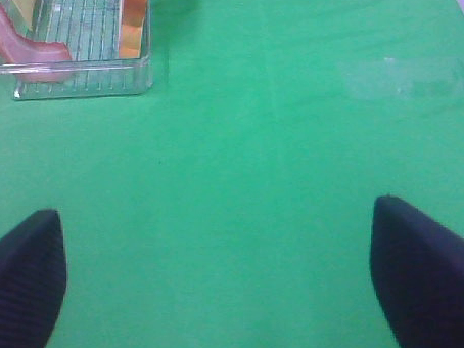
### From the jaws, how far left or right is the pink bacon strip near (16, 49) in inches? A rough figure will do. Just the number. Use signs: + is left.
6

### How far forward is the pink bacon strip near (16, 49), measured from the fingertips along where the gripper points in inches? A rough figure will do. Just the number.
13

